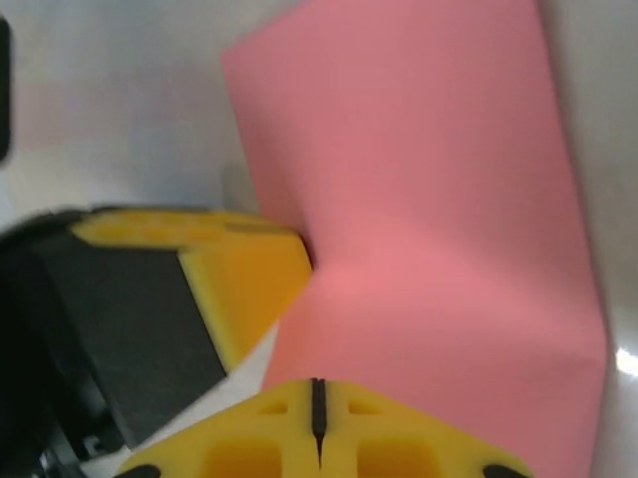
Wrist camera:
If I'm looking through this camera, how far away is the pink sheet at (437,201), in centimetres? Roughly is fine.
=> 12
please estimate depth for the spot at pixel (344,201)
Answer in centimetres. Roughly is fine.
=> 14
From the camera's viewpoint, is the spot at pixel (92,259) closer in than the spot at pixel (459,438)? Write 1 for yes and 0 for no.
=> 0
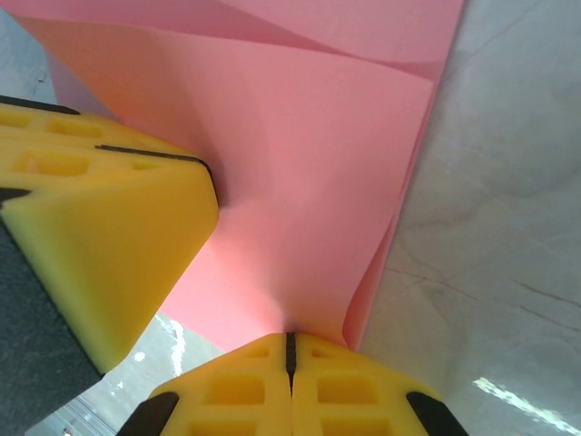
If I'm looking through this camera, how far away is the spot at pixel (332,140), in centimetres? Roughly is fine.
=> 6
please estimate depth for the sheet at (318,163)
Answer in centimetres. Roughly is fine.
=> 7
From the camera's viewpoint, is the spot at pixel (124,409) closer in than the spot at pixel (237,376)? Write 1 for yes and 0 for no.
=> 0
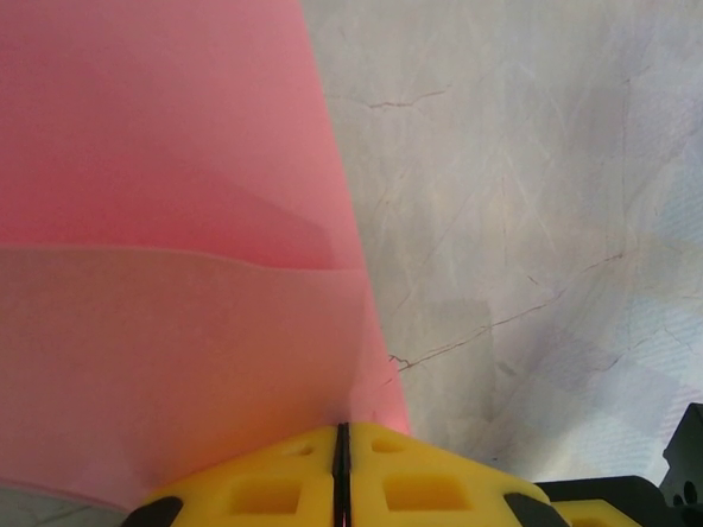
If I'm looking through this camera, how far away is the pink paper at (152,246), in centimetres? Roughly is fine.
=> 6
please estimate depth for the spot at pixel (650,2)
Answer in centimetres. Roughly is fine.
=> 12
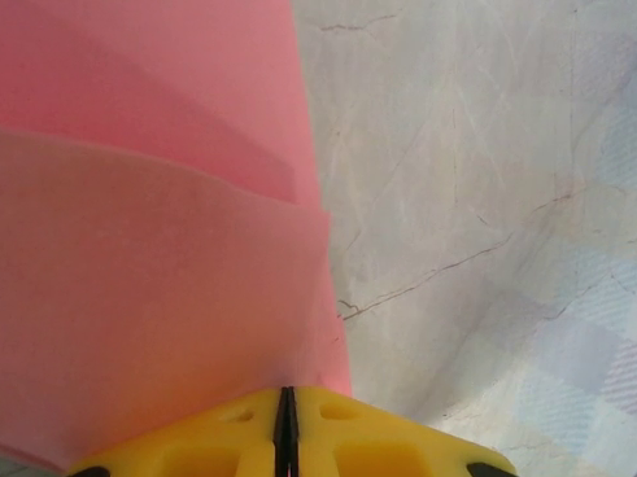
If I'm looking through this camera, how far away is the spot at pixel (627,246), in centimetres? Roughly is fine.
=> 23
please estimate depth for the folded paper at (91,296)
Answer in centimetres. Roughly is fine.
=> 6
